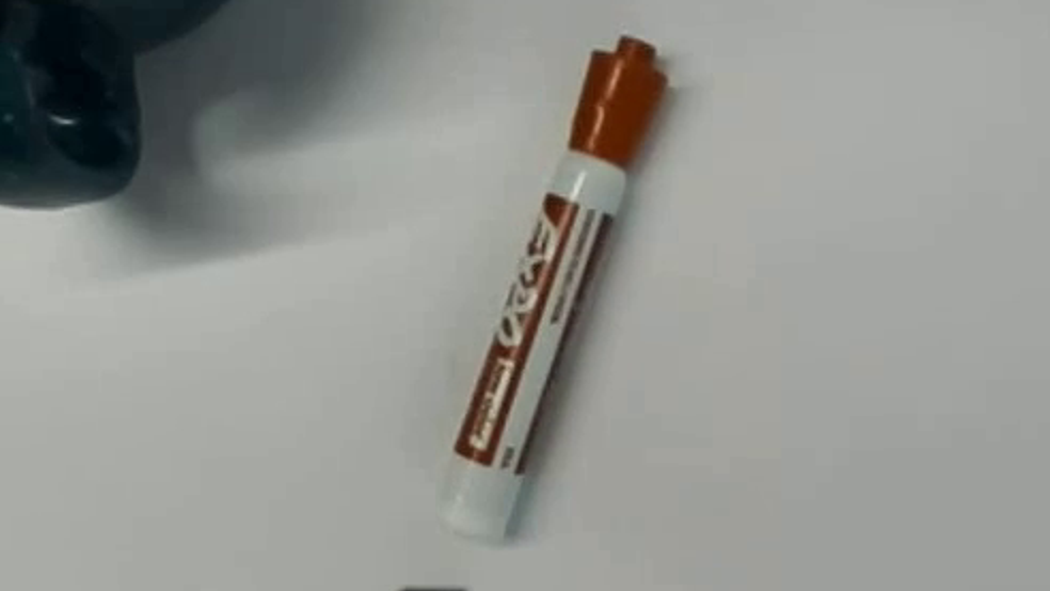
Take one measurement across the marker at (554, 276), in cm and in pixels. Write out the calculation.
Physical span ~ 12.3 cm
Edge pixels: (464, 534), (638, 41)
Apparent span = sqrt((638 - 464)**2 + (534 - 41)**2) = 523 px
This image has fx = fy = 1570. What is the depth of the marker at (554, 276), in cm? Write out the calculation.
Depth = focal length * physical span / apparent span = 1570 * 12.3 / 523 = 36.9 cm
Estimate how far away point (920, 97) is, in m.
0.365
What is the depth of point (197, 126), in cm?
37.7
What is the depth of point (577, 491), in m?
0.382
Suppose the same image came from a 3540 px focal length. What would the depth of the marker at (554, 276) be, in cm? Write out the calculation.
Depth = focal length * physical span / apparent span = 3540 * 12.3 / 523 = 83.3 cm
